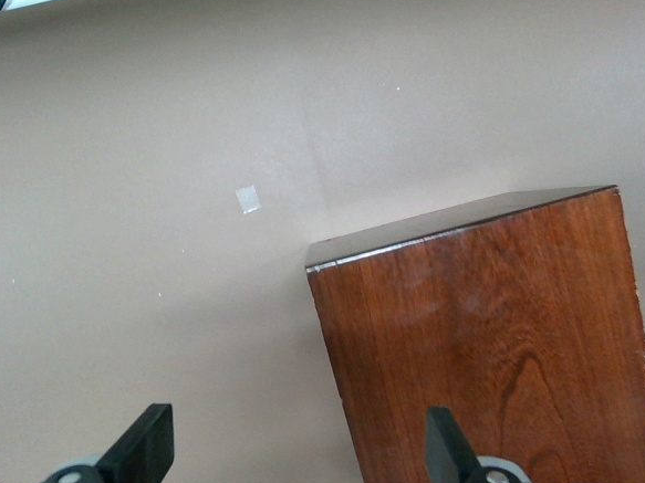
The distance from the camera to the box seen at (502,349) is 13 inches.
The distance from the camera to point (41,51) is 21 inches.
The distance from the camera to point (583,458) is 14 inches.
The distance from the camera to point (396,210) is 21 inches.
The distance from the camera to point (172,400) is 22 inches.
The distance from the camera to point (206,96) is 21 inches.
